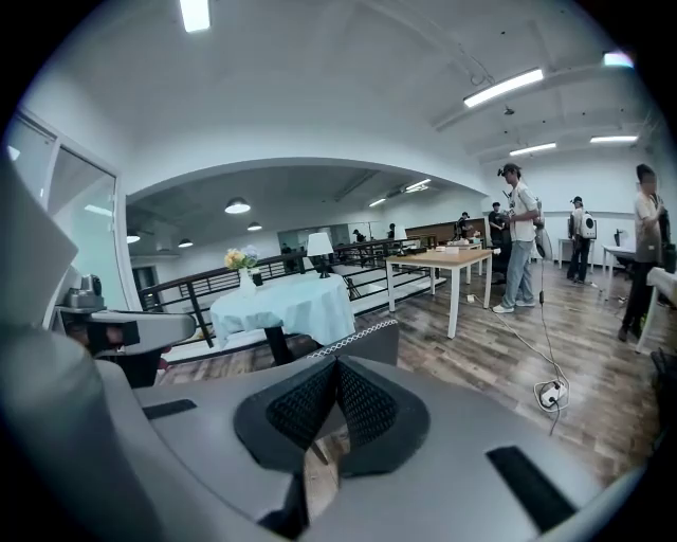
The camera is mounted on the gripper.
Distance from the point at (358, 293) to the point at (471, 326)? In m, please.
roughly 1.640 m
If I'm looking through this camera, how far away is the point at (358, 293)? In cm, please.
roughly 256.8 cm
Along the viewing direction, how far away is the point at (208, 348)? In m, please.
roughly 1.539 m
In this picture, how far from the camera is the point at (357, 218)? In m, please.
roughly 6.070 m
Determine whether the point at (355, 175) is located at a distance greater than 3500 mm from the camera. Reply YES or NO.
YES
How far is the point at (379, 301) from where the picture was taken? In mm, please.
roughly 2320 mm
